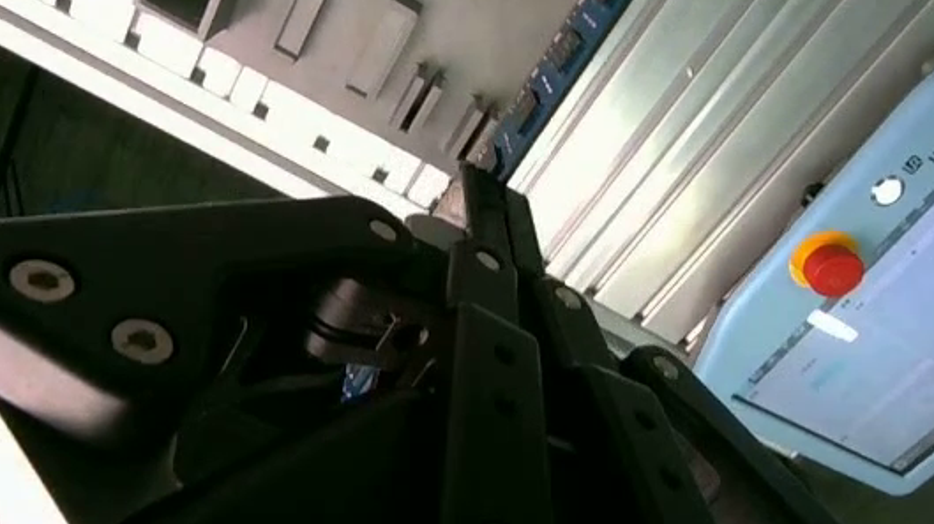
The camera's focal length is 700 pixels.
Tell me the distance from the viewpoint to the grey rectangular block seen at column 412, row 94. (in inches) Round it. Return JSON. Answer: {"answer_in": 15}
